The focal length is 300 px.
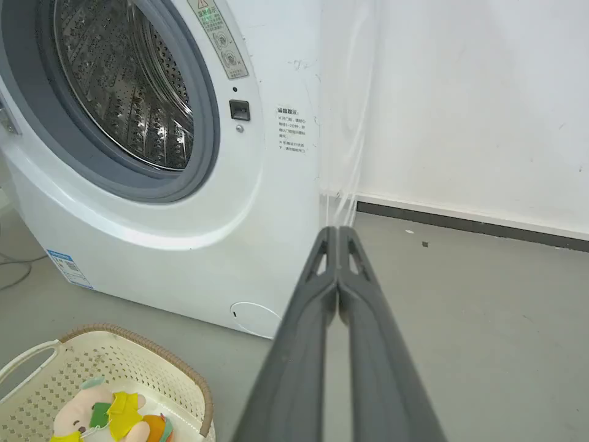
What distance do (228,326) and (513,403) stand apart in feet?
1.88

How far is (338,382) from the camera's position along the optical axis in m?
0.54

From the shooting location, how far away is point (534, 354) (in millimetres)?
574

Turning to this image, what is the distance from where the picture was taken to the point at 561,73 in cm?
58.1

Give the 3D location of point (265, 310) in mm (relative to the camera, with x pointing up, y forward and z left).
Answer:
(-161, 555, 52)

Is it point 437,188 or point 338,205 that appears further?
point 437,188

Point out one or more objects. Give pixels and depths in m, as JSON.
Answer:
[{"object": "plush toy", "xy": [107, 417], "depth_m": 0.433}]

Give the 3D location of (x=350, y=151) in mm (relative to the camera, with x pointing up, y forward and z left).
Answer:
(129, 553, -103)

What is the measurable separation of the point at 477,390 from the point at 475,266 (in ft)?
1.11

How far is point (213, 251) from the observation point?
0.49 metres

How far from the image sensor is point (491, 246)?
2.699 feet

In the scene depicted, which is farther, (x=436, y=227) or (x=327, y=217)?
(x=436, y=227)

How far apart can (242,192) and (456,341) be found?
55.2 centimetres

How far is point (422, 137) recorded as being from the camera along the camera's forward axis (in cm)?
76.4

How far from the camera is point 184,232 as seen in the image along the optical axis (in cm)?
52.1

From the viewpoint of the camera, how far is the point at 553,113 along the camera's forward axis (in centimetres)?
62.8

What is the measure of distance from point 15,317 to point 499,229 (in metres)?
1.26

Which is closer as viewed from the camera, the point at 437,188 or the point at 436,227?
the point at 437,188
